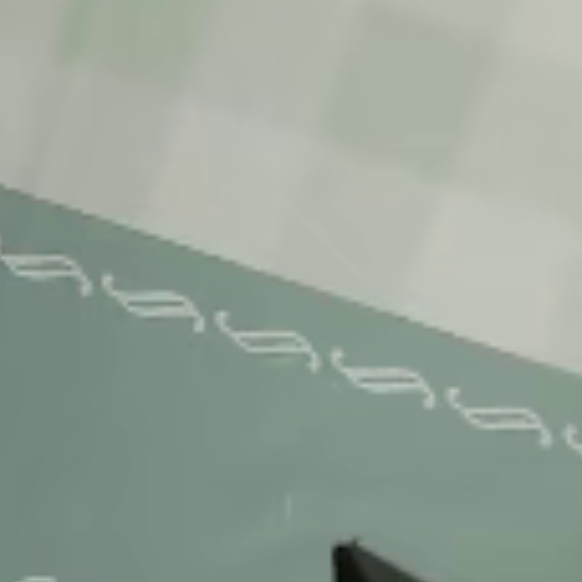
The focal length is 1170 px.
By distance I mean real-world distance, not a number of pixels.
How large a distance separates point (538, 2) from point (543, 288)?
0.081 m

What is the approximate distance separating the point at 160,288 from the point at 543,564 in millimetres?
146

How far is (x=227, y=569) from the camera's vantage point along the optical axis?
1.210 feet

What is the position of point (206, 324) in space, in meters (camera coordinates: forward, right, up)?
(0.358, -0.026, -0.010)

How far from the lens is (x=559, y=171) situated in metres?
0.353

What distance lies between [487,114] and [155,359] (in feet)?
0.397

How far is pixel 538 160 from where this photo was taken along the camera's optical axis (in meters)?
0.352

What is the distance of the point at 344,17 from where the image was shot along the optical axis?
0.343 m

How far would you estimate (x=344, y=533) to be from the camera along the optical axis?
369mm

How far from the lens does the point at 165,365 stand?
0.359 metres

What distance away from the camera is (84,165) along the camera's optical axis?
13.69 inches

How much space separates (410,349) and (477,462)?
4.1 centimetres

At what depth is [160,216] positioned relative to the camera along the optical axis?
351 millimetres

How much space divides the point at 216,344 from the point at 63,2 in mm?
111

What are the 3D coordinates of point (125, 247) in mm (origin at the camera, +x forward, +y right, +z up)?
(353, -50, 13)

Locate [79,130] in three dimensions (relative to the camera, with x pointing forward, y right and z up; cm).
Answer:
(34.6, -6.3, 4.8)

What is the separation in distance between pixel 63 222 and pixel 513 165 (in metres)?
0.133

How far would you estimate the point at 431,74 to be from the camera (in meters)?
0.347
